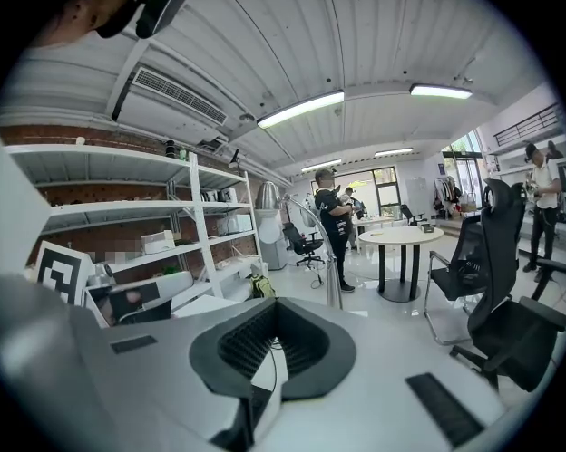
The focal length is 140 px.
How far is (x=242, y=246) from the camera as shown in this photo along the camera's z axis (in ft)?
9.347

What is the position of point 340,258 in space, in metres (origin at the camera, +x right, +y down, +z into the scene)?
(0.778, 0.438, 1.756)

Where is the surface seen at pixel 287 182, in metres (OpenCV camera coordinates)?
(0.187, -1.607, 4.953)

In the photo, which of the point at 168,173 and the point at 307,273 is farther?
the point at 307,273

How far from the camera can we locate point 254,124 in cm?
201.9

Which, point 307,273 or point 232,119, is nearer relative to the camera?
point 232,119

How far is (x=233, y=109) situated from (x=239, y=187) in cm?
169.1

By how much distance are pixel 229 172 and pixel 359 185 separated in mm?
4653

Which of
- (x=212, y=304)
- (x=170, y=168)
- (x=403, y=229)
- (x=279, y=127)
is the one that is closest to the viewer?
(x=212, y=304)

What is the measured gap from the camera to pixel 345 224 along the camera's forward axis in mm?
1633

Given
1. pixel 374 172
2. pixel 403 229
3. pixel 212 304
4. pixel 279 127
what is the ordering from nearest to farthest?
pixel 212 304
pixel 403 229
pixel 279 127
pixel 374 172

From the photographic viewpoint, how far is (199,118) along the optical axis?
140.3 centimetres

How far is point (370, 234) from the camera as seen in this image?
5.515 ft

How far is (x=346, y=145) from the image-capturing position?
332.4cm

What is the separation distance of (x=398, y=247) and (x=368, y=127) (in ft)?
9.842

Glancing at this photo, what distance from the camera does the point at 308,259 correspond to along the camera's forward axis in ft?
10.081

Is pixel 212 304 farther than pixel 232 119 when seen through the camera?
No

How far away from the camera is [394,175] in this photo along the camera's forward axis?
4.372m

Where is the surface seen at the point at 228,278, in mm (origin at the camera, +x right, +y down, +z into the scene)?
(-954, 917, 2205)

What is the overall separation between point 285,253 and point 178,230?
2.436 meters

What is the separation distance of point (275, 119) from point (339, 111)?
1433 mm

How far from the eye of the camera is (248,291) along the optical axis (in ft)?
6.097

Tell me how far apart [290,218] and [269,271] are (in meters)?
2.732
